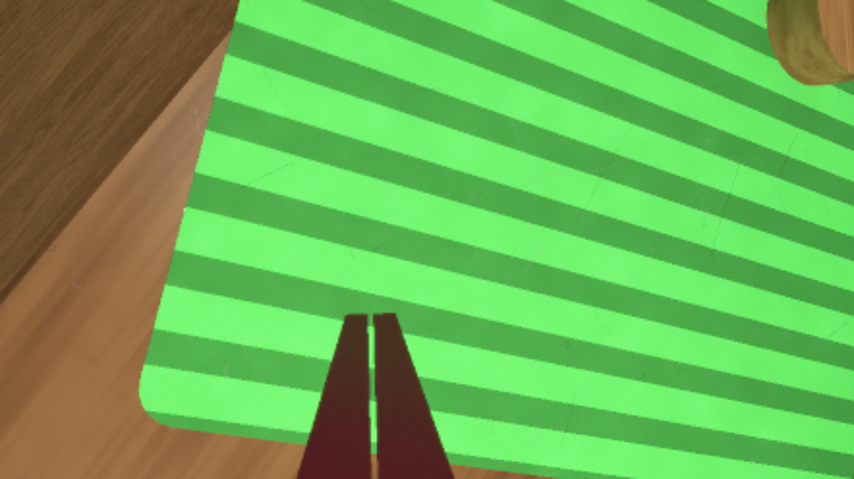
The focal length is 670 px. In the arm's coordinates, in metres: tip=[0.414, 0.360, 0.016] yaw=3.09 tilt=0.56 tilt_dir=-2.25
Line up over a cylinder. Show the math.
Cylinder: pixel (822, 16)
Spot straight below the gripper: (285, 283)
Gap right in the picture ≈ 0.201 m
Gap up in the picture ≈ 0.086 m
Picture right, in the arm's axes = (cos(yaw), sin(yaw)) = (cos(3.09), sin(3.09)) = (-0.999, 0.052)
Picture up, in the arm's axes = (-sin(yaw), cos(yaw)) = (-0.052, -0.999)
Move = gap right × picture right + gap up × picture up = 0.201 × (-0.999, 0.052) + 0.086 × (-0.052, -0.999) = (-0.205, -0.075) m
Target = tip + move = (0.414, 0.360) + (-0.205, -0.075) = (0.209, 0.285) m
Length of the move = √((-0.205)² + (-0.075)²) = 0.218 m
Lined up to begin with (within 0.02 m)? 0.218 ≥ 0.02, so no
